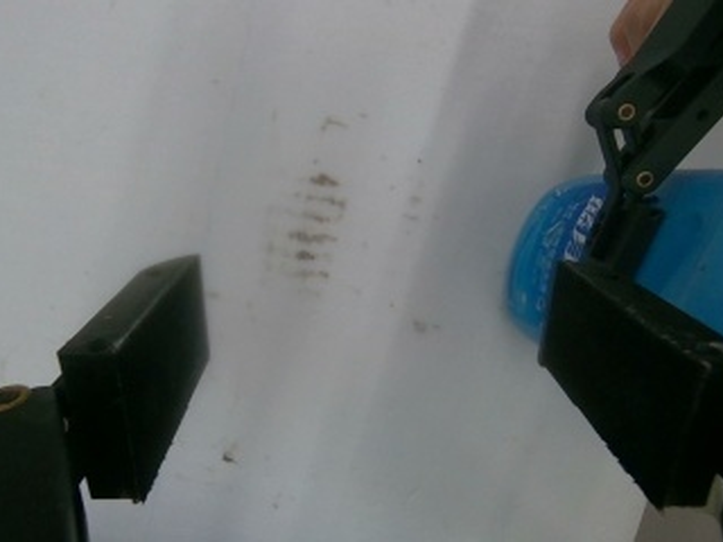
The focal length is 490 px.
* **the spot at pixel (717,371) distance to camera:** 2.6 in
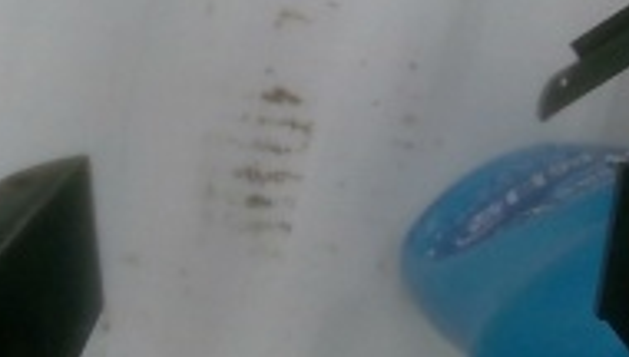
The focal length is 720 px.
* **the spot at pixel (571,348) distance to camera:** 5.9 in
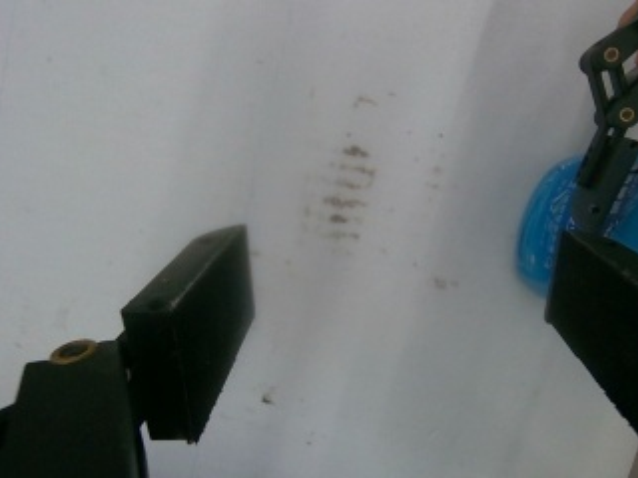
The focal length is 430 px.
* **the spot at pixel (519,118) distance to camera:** 10.5 in
